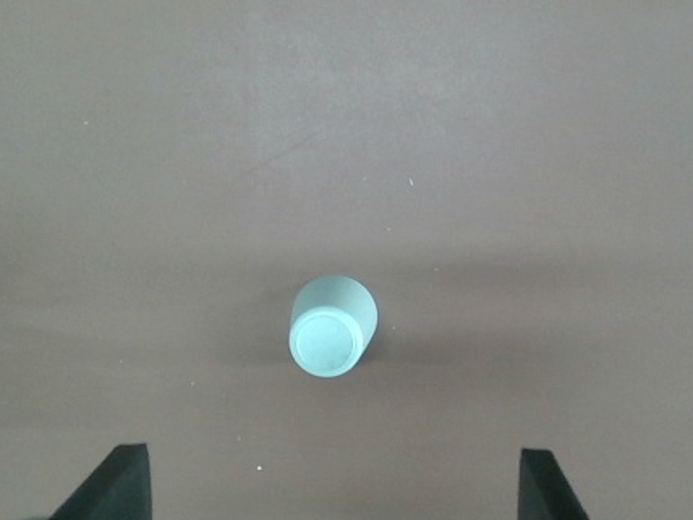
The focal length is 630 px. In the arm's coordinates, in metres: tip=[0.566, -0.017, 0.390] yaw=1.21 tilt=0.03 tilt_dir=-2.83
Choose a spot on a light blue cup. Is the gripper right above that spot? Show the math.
Light blue cup: pixel (334, 306)
Going straight down, the gripper lands at: (375, 262)
Offset right in the image: about -0.029 m
Offset up in the image: about -0.023 m
Image right, in the arm's axes = (cos(yaw), sin(yaw)) = (cos(1.21), sin(1.21)) = (0.353, 0.936)
Image up, in the arm's axes = (-sin(yaw), cos(yaw)) = (-0.936, 0.353)
Move = offset right * image right + offset up * image up = -0.029 * (0.353, 0.936) + (-0.023) * (-0.936, 0.353) = (0.011, -0.035) m
Goal = tip + move = (0.566, -0.017) + (0.011, -0.035) = (0.577, -0.052) m
Length of the move = sqrt(0.011^2 + (-0.035)^2) = 0.037 m
Lined up (within 0.02 m)? 0.037 >= 0.02, so no
